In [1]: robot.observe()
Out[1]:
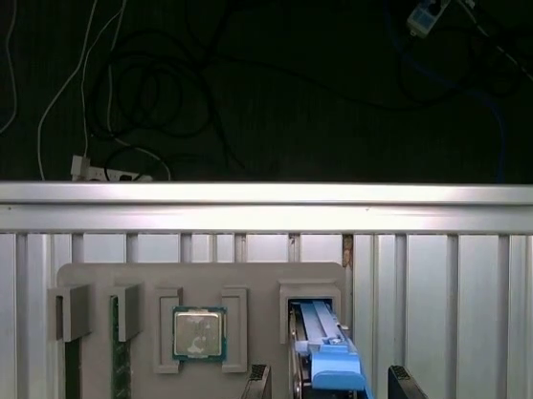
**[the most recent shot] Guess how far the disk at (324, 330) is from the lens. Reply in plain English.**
17.1 cm.

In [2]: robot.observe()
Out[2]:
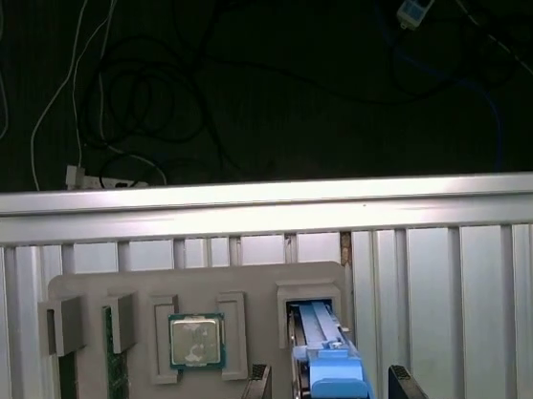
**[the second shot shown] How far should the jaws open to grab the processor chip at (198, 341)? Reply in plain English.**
That'd be about 3.6 cm.

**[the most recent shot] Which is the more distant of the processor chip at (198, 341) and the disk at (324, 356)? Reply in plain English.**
It would be the processor chip.

